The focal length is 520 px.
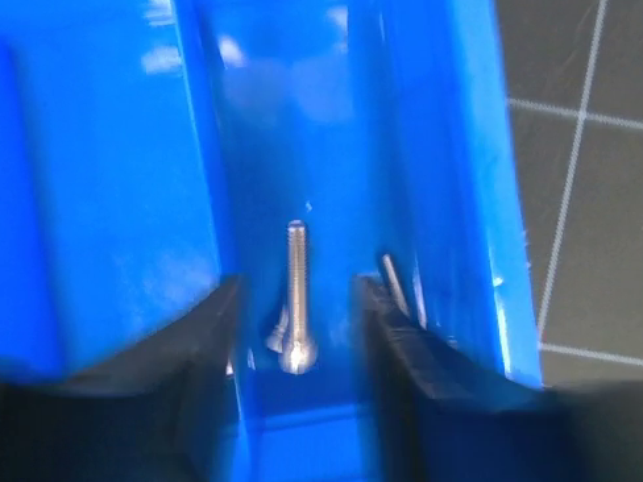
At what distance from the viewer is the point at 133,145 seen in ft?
0.707

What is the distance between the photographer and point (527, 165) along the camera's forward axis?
0.235 m

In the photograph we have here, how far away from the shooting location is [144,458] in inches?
2.65

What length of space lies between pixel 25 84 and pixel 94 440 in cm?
20.7

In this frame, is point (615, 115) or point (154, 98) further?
point (615, 115)

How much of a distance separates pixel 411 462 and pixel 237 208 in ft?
0.525

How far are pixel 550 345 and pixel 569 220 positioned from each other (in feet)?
0.192

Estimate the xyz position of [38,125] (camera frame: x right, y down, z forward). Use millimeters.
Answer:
(-120, -49, 212)

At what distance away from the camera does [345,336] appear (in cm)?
22.8

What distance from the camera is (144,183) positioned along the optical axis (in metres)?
0.218

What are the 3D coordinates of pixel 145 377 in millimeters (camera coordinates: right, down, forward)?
(-25, 19, 72)

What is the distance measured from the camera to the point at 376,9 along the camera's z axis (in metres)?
0.216

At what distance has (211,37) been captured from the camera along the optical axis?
21.0 cm

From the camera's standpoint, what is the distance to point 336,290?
8.93 inches

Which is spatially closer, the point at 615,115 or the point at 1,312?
the point at 1,312

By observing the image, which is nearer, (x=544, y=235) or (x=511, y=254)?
(x=511, y=254)

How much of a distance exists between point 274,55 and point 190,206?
7.4cm

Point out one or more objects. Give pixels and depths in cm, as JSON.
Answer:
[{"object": "slender silver screw", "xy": [298, 285], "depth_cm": 21.5}, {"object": "bright blue rectangular plastic tray", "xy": [469, 107], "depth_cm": 14.8}]
